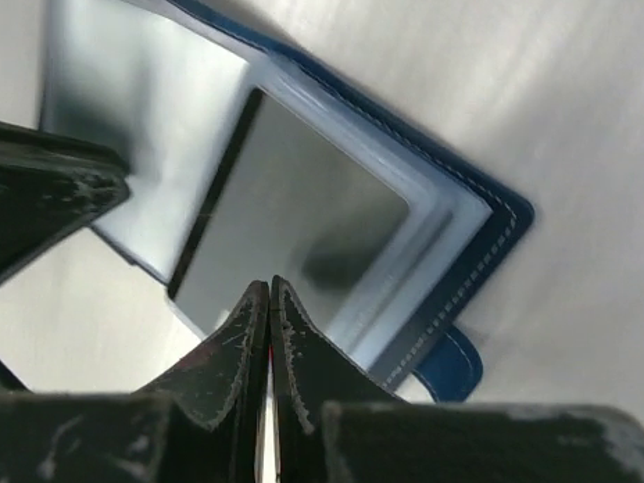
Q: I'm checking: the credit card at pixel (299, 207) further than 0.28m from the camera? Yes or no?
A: No.
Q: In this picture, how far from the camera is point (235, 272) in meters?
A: 0.171m.
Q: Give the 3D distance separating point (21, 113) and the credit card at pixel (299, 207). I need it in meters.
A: 0.149m.
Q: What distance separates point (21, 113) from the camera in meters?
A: 0.221m.
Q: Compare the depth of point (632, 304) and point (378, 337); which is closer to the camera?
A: Point (632, 304).
